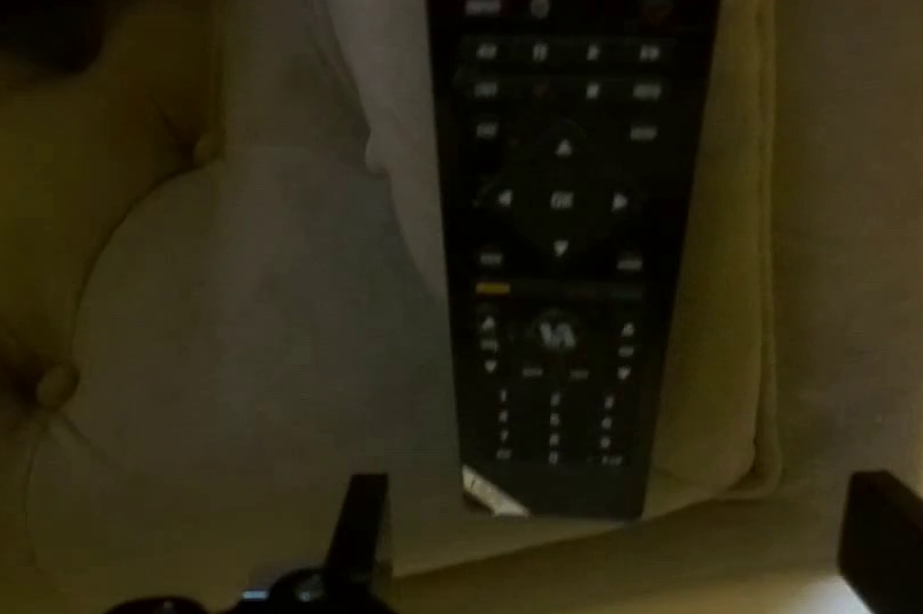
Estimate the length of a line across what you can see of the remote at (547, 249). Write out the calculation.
Physical size ≈ 5.4 cm
Edge pixels: (444, 249), (684, 249)
Size in pixels = 684 − 444 = 240 px
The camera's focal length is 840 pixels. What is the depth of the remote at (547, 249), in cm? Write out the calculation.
Depth = focal length × physical size ÷ size in pixels = 840 × 5.4 ÷ 240 = 18.9 cm
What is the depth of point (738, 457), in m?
0.30
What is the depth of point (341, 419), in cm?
26.9
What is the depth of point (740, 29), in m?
0.20
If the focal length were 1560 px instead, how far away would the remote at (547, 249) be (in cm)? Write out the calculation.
Depth = focal length × physical size ÷ size in pixels = 1560 × 5.4 ÷ 240 = 35.1 cm
